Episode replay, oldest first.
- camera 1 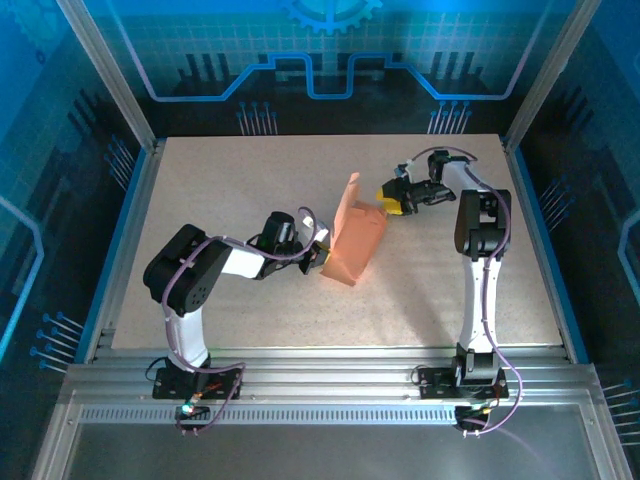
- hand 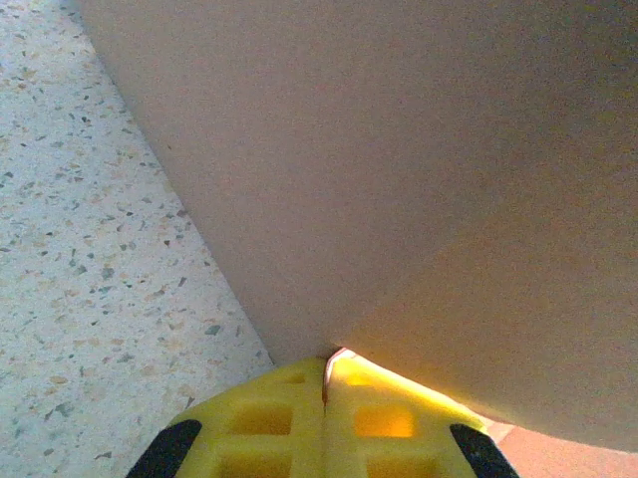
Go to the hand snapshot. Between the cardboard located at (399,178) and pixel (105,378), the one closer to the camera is the cardboard located at (399,178).
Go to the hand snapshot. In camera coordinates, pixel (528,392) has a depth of 7 cm.
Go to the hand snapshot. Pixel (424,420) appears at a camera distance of 6 cm.
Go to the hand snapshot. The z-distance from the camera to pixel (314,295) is 8 cm.
